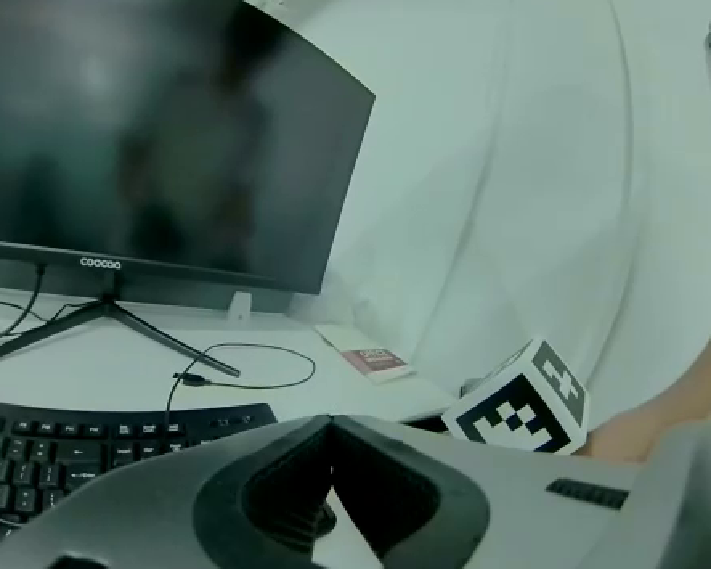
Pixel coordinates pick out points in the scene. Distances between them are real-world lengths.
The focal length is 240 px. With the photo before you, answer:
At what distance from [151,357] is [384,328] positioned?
0.483 metres

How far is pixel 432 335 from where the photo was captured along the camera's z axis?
0.505m

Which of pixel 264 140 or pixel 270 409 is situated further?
pixel 264 140

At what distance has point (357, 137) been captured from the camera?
36.3 centimetres

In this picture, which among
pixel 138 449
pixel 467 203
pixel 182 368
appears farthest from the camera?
pixel 467 203

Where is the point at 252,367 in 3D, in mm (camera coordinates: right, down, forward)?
(-141, 114, 304)

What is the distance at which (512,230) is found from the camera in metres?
0.429

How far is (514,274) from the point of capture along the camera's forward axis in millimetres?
417

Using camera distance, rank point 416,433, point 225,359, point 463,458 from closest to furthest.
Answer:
point 463,458
point 416,433
point 225,359

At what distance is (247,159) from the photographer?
259 millimetres

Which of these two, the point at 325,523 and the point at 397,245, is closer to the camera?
the point at 325,523

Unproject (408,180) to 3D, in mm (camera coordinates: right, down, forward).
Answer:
(141, -271, 613)

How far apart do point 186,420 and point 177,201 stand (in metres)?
0.222

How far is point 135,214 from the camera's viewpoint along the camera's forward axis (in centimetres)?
18.8

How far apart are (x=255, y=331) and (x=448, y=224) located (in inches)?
17.99

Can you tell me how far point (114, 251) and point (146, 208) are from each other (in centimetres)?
5.8

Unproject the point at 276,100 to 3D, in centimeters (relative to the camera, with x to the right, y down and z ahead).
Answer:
(-9.3, -23.4, 25.7)

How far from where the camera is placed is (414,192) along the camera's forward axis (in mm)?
595

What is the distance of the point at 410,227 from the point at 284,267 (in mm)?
360

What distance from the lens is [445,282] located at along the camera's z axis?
0.508 meters

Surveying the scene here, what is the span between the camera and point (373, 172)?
703 mm

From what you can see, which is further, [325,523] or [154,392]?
[154,392]

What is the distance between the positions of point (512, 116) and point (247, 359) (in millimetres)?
710
